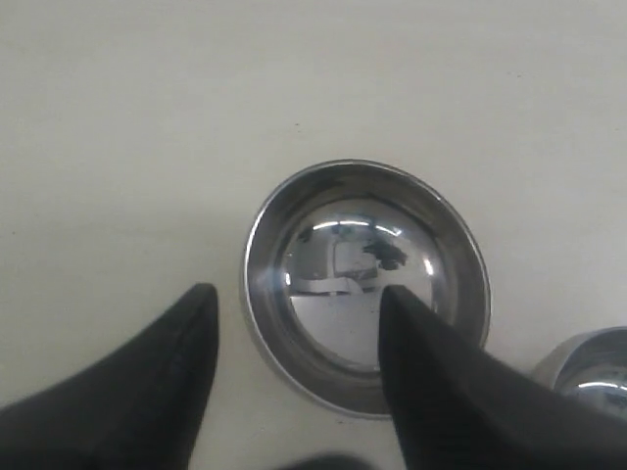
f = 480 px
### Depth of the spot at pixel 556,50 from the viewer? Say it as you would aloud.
forty-five centimetres

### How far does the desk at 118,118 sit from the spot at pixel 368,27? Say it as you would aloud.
twenty-two centimetres

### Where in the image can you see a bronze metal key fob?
no bronze metal key fob visible

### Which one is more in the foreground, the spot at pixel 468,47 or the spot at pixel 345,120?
the spot at pixel 345,120

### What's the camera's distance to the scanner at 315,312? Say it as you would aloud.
no scanner in this image

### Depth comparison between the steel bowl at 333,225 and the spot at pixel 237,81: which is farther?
the spot at pixel 237,81

